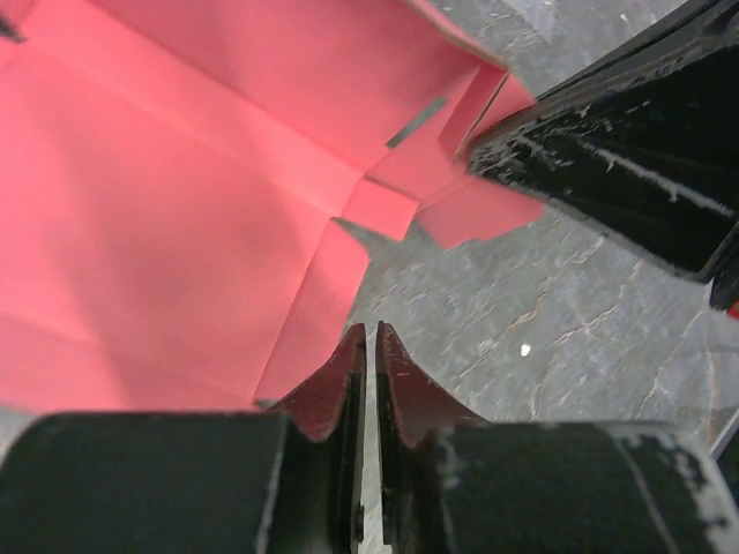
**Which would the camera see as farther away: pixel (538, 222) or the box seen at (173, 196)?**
Pixel (538, 222).

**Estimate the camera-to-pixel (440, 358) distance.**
21.7 cm.

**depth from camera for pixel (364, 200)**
19.4 cm.

